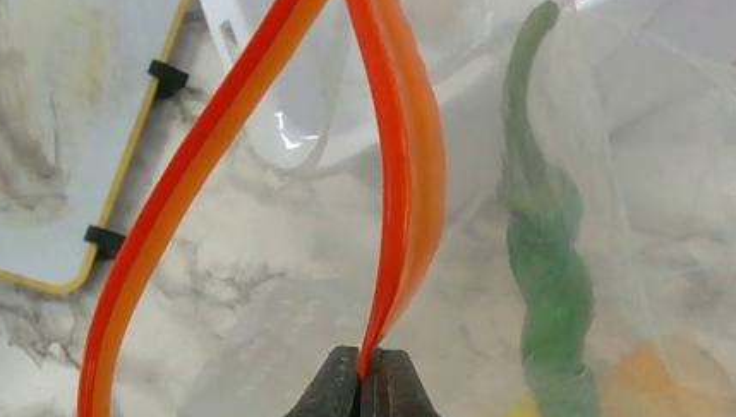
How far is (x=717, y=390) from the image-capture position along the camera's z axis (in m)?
0.359

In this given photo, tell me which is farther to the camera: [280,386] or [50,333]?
[50,333]

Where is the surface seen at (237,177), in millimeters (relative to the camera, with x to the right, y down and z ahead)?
(-98, -22, 575)

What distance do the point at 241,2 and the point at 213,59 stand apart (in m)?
0.217

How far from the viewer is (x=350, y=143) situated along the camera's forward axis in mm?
353

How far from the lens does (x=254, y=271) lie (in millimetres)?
530

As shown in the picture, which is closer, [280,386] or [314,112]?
[314,112]

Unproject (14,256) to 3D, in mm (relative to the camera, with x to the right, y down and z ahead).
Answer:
(-257, 36, 551)

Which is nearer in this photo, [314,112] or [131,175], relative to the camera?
[314,112]

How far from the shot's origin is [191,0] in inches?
26.87

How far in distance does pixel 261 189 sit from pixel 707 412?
13.43 inches

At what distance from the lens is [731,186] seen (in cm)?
39.3

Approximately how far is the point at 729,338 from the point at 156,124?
468mm

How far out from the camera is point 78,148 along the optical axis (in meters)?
0.586

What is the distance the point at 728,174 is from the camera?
39.5 centimetres

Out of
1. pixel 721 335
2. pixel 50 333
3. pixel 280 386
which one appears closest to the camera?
pixel 721 335

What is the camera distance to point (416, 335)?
0.445m

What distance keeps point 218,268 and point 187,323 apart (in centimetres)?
4.5

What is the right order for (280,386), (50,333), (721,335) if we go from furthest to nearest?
(50,333), (280,386), (721,335)

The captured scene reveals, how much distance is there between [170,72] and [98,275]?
0.563 feet

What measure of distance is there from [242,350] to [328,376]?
1.293ft

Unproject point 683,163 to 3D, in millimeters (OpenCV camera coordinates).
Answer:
(171, -24, 397)

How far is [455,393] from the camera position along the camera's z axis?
41.2 cm
